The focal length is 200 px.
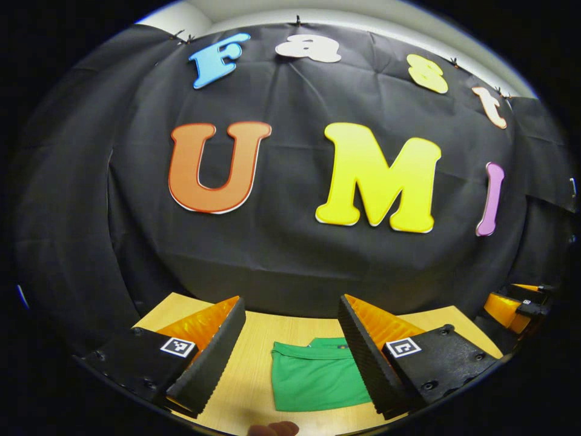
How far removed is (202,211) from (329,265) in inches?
14.52

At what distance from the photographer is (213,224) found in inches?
18.75

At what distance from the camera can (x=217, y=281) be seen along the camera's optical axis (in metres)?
0.514

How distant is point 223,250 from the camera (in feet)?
1.607

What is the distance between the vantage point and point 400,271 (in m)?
0.483

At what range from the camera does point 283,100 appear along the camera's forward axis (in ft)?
1.380

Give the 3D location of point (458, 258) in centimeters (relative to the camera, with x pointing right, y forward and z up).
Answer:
(54.2, 43.5, -14.7)

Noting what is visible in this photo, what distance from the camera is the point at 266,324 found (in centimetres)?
46.8

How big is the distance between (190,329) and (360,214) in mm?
446

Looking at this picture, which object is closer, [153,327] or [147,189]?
[153,327]

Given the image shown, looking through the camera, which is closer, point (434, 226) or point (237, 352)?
point (237, 352)

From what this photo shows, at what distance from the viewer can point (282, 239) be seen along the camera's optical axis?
18.69 inches

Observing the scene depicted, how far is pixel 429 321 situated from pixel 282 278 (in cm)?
55.0

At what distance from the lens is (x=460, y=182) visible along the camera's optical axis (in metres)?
0.418

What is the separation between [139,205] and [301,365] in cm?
67.9

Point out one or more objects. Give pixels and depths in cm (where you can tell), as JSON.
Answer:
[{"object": "black cloth wall", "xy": [286, 254], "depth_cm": 48.3}, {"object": "green shirt", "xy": [316, 378]}, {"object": "wooden table", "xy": [256, 339], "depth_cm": 40.1}]

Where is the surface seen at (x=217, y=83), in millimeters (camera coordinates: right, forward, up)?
(-221, 412, 454)

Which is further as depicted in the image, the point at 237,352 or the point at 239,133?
the point at 239,133
